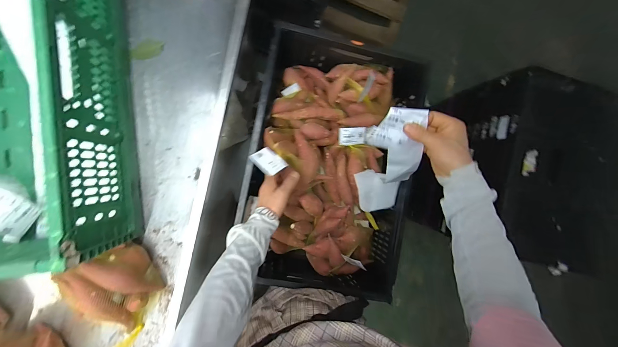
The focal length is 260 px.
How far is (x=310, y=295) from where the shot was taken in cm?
51.5

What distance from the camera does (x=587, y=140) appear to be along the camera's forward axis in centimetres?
75.2

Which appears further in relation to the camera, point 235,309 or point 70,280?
point 70,280

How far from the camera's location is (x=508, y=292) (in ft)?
1.25

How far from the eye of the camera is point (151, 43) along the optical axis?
541 mm

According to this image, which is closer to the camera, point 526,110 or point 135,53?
point 135,53

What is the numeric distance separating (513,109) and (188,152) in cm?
88.2

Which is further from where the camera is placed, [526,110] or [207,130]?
[526,110]

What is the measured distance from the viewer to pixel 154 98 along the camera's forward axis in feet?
1.78

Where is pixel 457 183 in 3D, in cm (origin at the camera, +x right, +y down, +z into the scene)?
(23.5, 1.6, 41.5)

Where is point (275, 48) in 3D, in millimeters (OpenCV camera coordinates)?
(-74, -278, 584)

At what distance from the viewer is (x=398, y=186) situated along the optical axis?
643 mm

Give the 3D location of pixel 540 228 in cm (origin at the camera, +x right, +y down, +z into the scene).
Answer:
(67.6, 16.2, 76.9)

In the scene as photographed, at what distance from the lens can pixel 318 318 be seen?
46.1 cm

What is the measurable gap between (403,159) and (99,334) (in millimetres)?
690

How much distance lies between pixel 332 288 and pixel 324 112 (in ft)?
1.41

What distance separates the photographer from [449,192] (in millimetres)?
432

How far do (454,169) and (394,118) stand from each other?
12.3 centimetres

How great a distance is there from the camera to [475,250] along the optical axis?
15.82 inches

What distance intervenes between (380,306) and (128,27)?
128.1 centimetres

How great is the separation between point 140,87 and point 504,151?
0.93m

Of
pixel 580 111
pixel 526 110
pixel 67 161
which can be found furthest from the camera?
pixel 580 111

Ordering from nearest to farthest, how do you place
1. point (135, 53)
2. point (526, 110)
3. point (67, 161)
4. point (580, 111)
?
1. point (67, 161)
2. point (135, 53)
3. point (526, 110)
4. point (580, 111)
